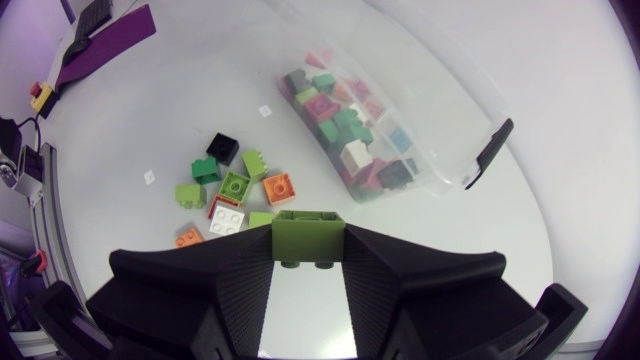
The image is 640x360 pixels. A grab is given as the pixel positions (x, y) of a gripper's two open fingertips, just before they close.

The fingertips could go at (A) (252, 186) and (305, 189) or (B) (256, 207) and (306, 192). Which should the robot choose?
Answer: B

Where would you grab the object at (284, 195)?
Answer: [[258, 199], [299, 185]]

